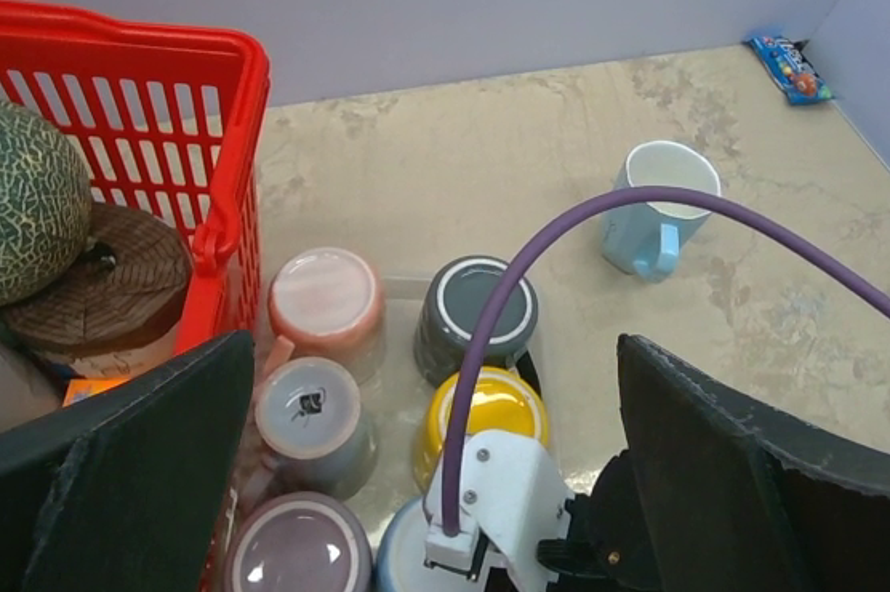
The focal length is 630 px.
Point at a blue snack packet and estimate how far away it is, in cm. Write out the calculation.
Pixel: (780, 55)
Edges: (773, 80), (804, 58)
Size in pixels = √((804 − 773)² + (80 − 58)²) = 38 px
Physical size ≈ 4.9 cm
Depth = focal length × physical size ÷ size in pixels = 630 × 4.9 ÷ 38 = 81.2 cm
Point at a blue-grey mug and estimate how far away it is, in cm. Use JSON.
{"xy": [644, 239], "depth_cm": 53.1}
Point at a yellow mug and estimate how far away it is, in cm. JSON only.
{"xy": [506, 404], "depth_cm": 42.1}
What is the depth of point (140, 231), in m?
0.42
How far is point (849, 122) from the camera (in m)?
0.76
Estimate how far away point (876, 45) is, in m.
0.77
